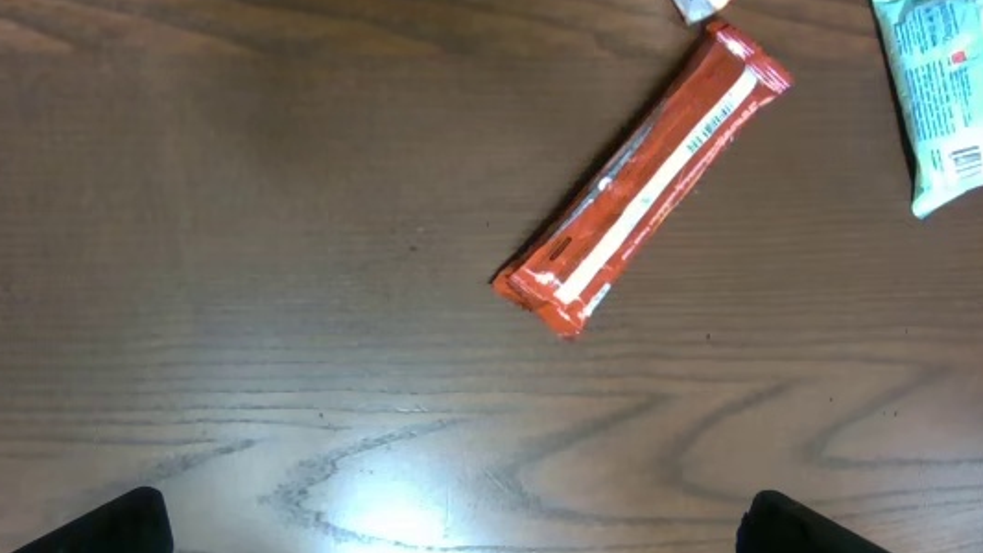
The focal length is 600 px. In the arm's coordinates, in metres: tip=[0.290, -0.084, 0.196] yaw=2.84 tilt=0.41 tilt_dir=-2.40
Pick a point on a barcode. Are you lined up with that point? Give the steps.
Barcode: at (965, 157)
Spot straight below the gripper: (358, 337)
Error right in the image ≈ 0.347 m
Error up in the image ≈ 0.102 m
Image right, in the arm's axes = (cos(yaw), sin(yaw)) = (cos(2.84), sin(2.84)) = (-0.955, 0.297)
Image up, in the arm's axes = (-sin(yaw), cos(yaw)) = (-0.297, -0.955)
Move = error right · image right + error up · image up = 0.347 · (-0.955, 0.297) + 0.102 · (-0.297, -0.955) = (-0.362, 0.006) m
Target = tip + move = (0.290, -0.084) + (-0.362, 0.006) = (-0.072, -0.078) m
Length of the move = √((-0.362)² + 0.006²) = 0.362 m
Lined up (within 0.02 m)? 0.362 ≥ 0.02, so no
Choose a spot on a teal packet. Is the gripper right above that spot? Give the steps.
Teal packet: at (956, 23)
Spot straight below the gripper: (358, 337)
Error right in the image ≈ 0.328 m
Error up in the image ≈ 0.174 m
Image right, in the arm's axes = (cos(yaw), sin(yaw)) = (cos(2.84), sin(2.84)) = (-0.955, 0.297)
Image up, in the arm's axes = (-sin(yaw), cos(yaw)) = (-0.297, -0.955)
Move = error right · image right + error up · image up = 0.328 · (-0.955, 0.297) + 0.174 · (-0.297, -0.955) = (-0.365, -0.069) m
Target = tip + move = (0.290, -0.084) + (-0.365, -0.069) = (-0.075, -0.153) m
Length of the move = √((-0.365)² + (-0.069)²) = 0.371 m
Lined up (within 0.02 m)? 0.371 ≥ 0.02, so no
